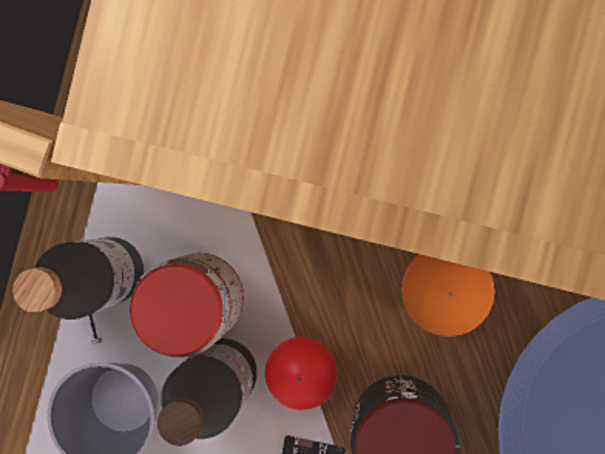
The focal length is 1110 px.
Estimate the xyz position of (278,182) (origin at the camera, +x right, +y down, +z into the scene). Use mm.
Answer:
(-8, -15, 384)

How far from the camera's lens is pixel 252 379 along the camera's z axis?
0.939 m

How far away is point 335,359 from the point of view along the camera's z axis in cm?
97.4

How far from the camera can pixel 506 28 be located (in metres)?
0.379

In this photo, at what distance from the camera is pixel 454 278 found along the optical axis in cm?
89.9

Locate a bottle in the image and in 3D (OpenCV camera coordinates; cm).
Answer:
(81, 278), at (-16.4, 3.8, 81.3)

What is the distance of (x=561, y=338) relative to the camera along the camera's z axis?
950mm

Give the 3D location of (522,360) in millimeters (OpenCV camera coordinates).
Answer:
(178, 108, 921)

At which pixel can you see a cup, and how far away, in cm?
[102, 416], 98.5 cm

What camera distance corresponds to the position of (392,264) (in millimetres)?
969

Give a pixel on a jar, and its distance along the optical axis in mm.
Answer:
(403,437), 862 mm

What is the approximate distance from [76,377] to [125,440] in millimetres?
79

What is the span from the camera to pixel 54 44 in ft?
5.569

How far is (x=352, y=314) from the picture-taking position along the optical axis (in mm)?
972
